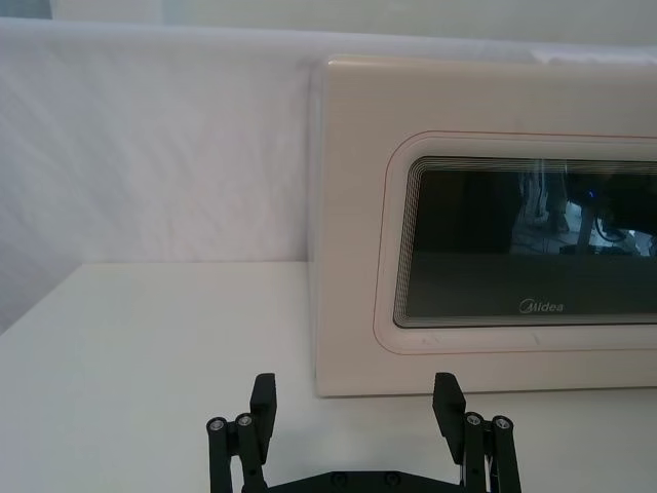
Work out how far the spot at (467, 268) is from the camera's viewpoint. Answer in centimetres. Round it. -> 28 cm, roughly.
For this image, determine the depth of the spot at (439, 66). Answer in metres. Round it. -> I'd say 0.22 m.
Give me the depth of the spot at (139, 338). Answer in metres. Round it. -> Maybe 0.41 m.
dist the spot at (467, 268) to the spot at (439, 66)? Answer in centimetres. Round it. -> They're about 13 cm apart.
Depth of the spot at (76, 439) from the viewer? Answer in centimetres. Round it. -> 30 cm.
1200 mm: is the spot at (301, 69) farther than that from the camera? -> no
